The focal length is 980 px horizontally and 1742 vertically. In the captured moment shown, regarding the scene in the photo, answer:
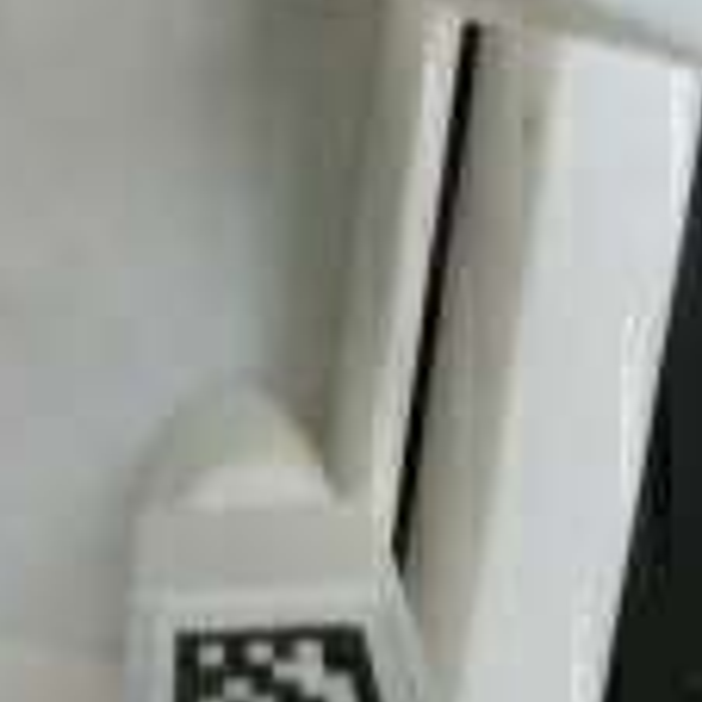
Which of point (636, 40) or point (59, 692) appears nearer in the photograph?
point (636, 40)

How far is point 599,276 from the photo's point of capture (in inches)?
5.33

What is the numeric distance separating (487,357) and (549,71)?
23mm

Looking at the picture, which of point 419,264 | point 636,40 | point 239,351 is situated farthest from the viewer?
point 239,351

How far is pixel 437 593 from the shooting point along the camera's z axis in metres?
0.151

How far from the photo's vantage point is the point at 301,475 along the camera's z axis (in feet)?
0.445

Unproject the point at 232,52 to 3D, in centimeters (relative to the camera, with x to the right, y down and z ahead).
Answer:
(-1.8, -2.5, 14.6)

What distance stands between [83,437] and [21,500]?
0.036 ft

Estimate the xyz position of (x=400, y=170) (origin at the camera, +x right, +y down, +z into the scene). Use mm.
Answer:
(6, -13, 133)

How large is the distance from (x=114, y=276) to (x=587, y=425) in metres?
0.069

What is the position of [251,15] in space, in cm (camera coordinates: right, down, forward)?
(-1.5, -2.8, 14.6)

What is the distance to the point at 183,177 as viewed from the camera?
0.147 m

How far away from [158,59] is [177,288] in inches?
0.77

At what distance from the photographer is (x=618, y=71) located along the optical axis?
132 millimetres

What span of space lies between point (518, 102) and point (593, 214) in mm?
13

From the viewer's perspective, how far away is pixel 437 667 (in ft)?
0.490

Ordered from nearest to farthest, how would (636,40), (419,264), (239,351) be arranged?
(636,40)
(419,264)
(239,351)

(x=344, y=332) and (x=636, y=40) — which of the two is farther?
(x=344, y=332)

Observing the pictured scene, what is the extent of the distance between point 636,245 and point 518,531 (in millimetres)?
26

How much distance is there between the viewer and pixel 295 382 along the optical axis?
0.154 meters

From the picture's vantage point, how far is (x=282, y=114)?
149 mm

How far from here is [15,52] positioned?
139mm

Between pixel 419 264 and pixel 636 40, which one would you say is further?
pixel 419 264
